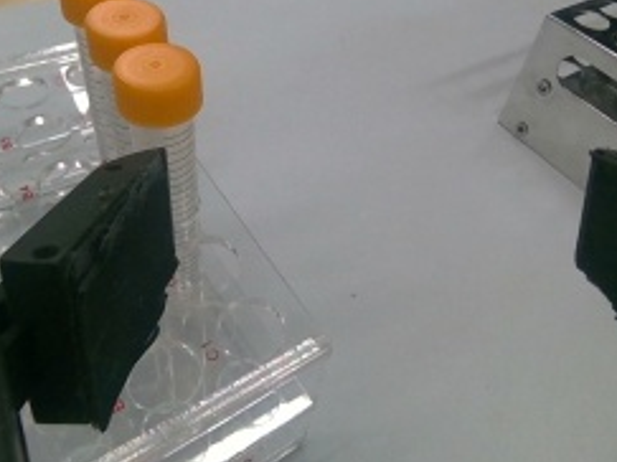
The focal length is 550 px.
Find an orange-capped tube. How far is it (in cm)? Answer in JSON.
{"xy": [156, 67], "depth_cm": 13.1}
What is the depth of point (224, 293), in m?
0.15
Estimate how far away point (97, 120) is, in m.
0.18
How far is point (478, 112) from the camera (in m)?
0.33
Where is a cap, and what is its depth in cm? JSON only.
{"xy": [123, 21], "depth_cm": 14.2}
